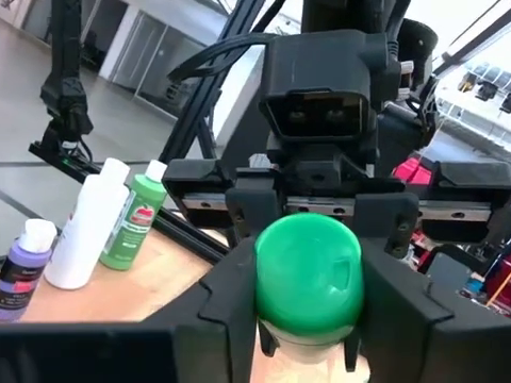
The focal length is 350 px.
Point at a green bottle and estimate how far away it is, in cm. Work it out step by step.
Pixel: (145, 198)
Endpoints: (115, 270), (160, 162)
Apparent span = sqrt((160 - 115)^2 + (270 - 162)^2) = 117 px
Actual span: about 16.4 cm
Depth = focal length * actual span / apparent span = 350 * 16.4 / 117 = 49.1 cm
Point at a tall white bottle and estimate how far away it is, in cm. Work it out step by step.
Pixel: (102, 196)
Endpoints: (61, 288), (119, 161)
Apparent span = sqrt((119 - 61)^2 + (288 - 161)^2) = 140 px
Actual span: about 16.4 cm
Depth = focal length * actual span / apparent span = 350 * 16.4 / 140 = 41.0 cm
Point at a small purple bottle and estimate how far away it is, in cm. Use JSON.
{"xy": [29, 254], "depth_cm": 31.4}
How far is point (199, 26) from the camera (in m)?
4.592
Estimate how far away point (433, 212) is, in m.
0.174
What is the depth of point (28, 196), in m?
2.093
